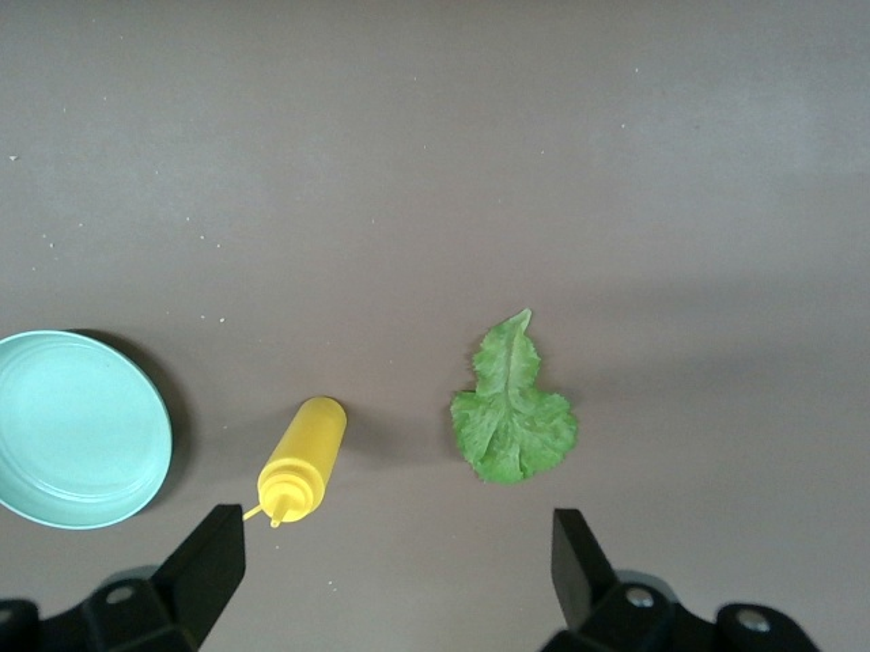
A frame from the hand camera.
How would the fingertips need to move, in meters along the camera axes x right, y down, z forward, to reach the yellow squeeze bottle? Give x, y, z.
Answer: (-0.088, 0.042, 0.196)
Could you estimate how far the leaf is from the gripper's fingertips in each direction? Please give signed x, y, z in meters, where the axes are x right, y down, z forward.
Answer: (0.083, 0.036, 0.336)
